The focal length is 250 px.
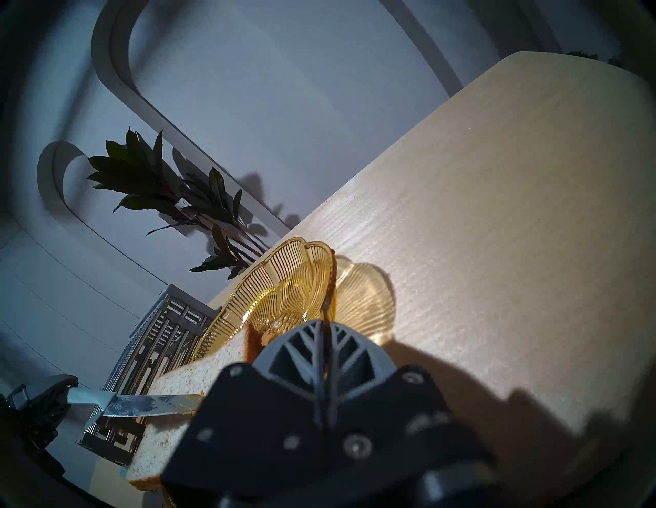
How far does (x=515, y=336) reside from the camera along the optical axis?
0.300 feet

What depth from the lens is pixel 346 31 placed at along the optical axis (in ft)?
3.363

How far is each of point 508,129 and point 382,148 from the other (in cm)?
130.8

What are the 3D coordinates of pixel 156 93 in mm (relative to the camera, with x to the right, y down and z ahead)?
(-1035, -989, 1320)

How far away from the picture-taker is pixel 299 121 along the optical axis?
1437 mm

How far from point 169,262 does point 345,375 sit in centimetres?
237.8

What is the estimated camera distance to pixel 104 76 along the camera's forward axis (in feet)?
3.599

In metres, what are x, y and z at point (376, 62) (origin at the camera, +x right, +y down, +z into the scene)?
(0.251, -0.934, 1.106)

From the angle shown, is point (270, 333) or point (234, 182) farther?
point (234, 182)

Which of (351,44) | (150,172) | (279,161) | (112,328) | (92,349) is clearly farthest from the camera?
(112,328)

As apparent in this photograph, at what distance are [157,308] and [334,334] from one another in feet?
1.135

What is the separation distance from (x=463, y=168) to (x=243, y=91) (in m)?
1.561

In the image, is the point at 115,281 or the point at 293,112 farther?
the point at 115,281

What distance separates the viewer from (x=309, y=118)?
1.426m

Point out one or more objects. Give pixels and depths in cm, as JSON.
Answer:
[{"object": "blade", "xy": [149, 410], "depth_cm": 16.8}, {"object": "bread", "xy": [199, 375], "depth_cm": 21.2}]

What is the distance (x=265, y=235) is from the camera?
1.678 metres

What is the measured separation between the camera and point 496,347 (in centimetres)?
9.5

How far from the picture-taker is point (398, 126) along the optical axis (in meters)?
1.287
